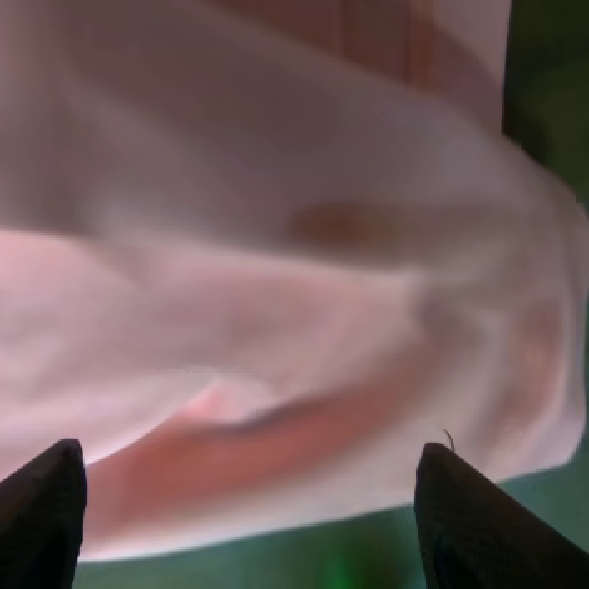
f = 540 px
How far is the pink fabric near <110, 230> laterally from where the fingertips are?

3.0 cm to the left

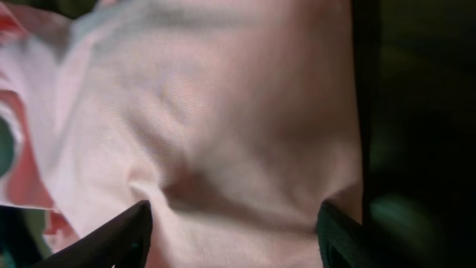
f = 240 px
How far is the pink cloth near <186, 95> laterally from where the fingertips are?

2.2 cm to the left

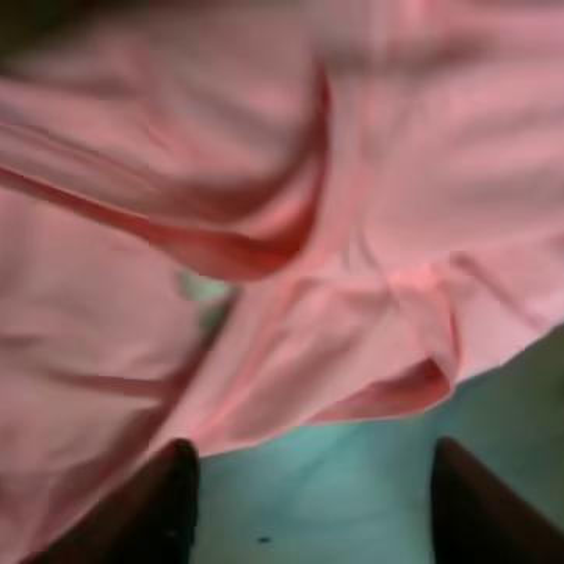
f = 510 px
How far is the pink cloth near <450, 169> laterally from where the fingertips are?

7.3 cm to the right

